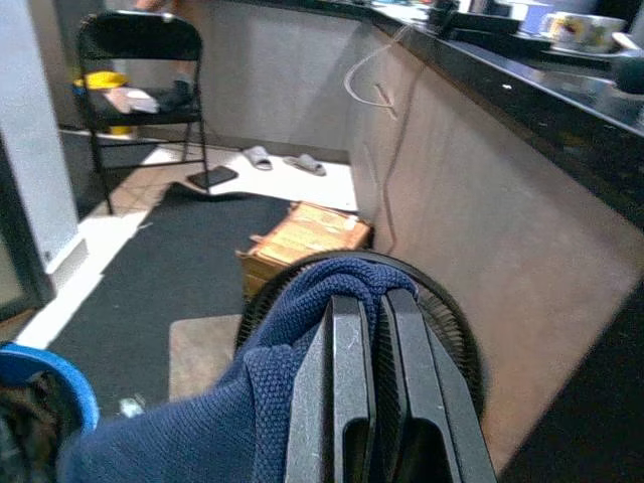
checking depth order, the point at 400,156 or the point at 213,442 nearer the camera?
point at 213,442
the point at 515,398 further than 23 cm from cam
Yes
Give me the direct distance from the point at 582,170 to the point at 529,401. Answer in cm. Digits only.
24.1
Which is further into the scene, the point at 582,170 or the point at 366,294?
point at 582,170
